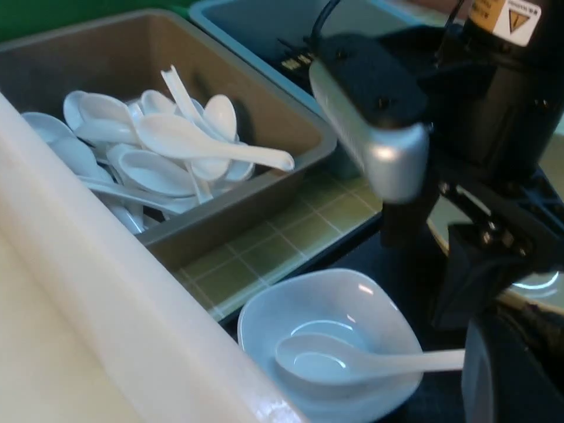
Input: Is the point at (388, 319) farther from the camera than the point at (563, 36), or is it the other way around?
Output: the point at (388, 319)
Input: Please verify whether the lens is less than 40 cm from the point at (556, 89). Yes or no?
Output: yes
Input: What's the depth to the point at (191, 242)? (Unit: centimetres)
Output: 45.8 cm
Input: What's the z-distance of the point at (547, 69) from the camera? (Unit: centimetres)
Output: 20.0 cm
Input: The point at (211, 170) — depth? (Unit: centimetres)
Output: 47.0 cm
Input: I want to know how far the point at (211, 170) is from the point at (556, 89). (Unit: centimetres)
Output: 31.6 cm
